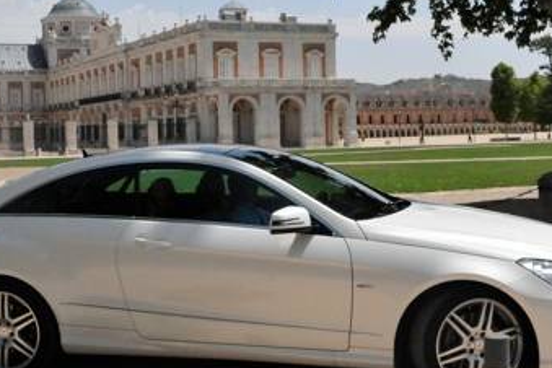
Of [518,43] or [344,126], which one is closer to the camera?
[518,43]

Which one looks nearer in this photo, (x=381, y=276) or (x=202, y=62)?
(x=381, y=276)

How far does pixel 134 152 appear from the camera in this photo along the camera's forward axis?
5.90m

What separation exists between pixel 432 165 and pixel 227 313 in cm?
2662

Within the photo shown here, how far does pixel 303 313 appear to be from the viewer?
5119 millimetres

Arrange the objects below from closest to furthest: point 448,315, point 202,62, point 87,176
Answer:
point 448,315, point 87,176, point 202,62

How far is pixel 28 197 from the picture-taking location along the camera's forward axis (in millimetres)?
5825

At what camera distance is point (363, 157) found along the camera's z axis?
4449 cm

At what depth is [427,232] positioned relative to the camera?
16.8 ft

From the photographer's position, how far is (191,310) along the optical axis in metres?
5.32

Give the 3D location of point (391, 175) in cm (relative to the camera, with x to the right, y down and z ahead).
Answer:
(322, -25, 2591)

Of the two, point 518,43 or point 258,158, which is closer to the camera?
point 258,158

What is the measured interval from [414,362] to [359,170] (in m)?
25.3

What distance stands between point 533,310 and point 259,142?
7258 cm

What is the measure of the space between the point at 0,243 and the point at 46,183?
47 centimetres

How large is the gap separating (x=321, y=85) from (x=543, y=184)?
2548 inches

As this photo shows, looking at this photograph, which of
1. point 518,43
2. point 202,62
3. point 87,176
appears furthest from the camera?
point 202,62

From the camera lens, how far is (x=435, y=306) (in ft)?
16.1

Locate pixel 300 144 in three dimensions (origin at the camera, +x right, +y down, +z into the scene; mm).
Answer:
(2024, -3299, 77001)

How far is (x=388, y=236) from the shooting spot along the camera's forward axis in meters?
5.07

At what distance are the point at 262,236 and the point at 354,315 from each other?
67 centimetres

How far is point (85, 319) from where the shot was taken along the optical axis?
18.1 feet

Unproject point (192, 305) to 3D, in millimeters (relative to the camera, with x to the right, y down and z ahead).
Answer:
(-471, 689, 5315)
